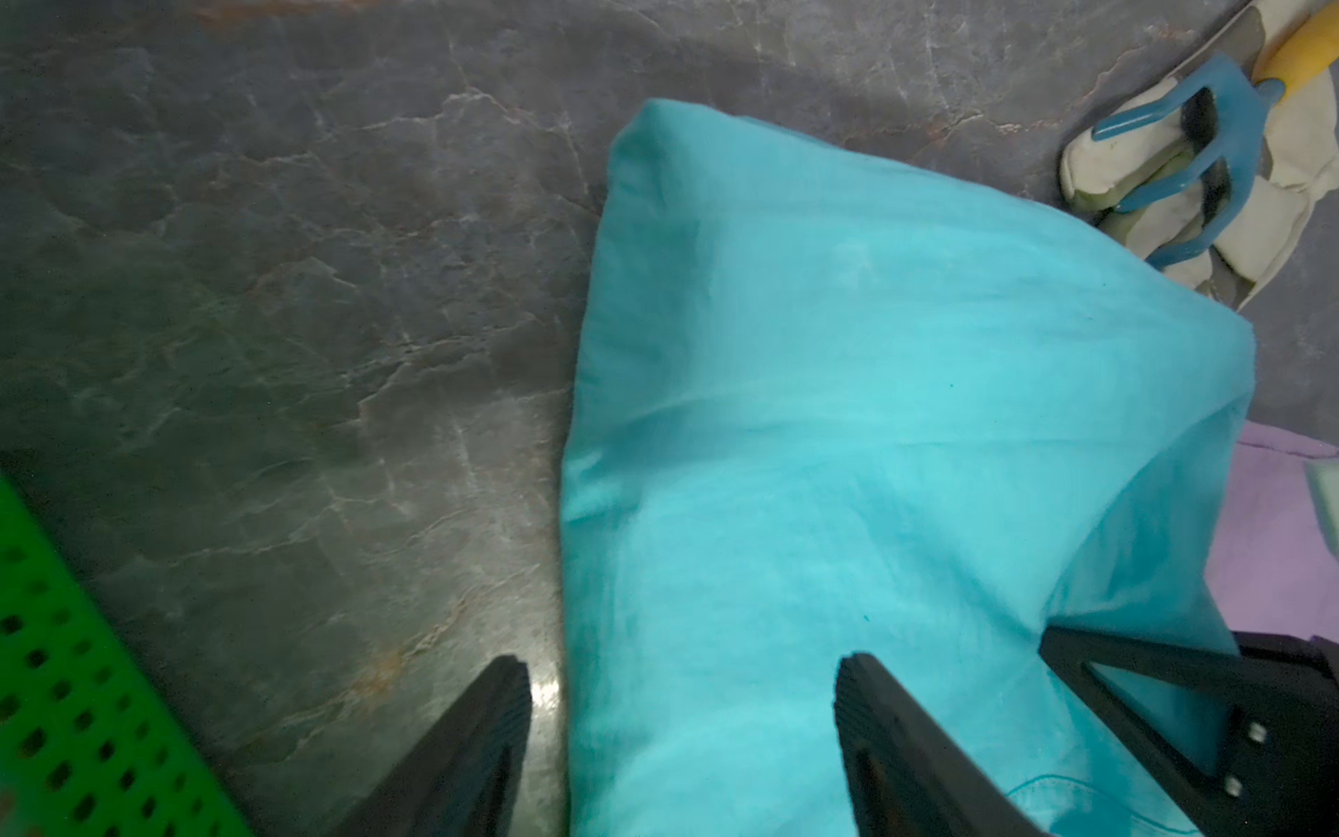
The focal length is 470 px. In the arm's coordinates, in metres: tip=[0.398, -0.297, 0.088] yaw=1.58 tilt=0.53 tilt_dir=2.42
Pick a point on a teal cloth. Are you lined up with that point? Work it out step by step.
Teal cloth: pixel (909, 413)
Where the gripper would land: (598, 553)
Error right in the image ≈ 0.079 m
Error up in the image ≈ 0.047 m
Image right, in the arm's axes = (cos(yaw), sin(yaw)) = (cos(1.58), sin(1.58)) = (-0.009, 1.000)
Image up, in the arm's axes = (-sin(yaw), cos(yaw)) = (-1.000, -0.009)
Move = error right × image right + error up × image up = 0.079 × (-0.009, 1.000) + 0.047 × (-1.000, -0.009) = (-0.048, 0.079) m
Goal = tip + move = (0.398, -0.297) + (-0.048, 0.079) = (0.350, -0.218) m
Length of the move = √((-0.048)² + 0.079²) = 0.092 m
Lined up (within 0.02 m)? 0.092 ≥ 0.02, so no
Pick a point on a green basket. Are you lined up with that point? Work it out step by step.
Green basket: pixel (118, 736)
Where the gripper would land: (598, 553)
Error right in the image ≈ -0.116 m
Error up in the image ≈ -0.021 m
Image right, in the arm's axes = (cos(yaw), sin(yaw)) = (cos(1.58), sin(1.58)) = (-0.009, 1.000)
Image up, in the arm's axes = (-sin(yaw), cos(yaw)) = (-1.000, -0.009)
Move = error right × image right + error up × image up = -0.116 × (-0.009, 1.000) + (-0.021) × (-1.000, -0.009) = (0.022, -0.116) m
Goal = tip + move = (0.398, -0.297) + (0.022, -0.116) = (0.420, -0.413) m
Length of the move = √(0.022² + (-0.116)²) = 0.118 m
Lined up (within 0.02 m)? 0.118 ≥ 0.02, so no
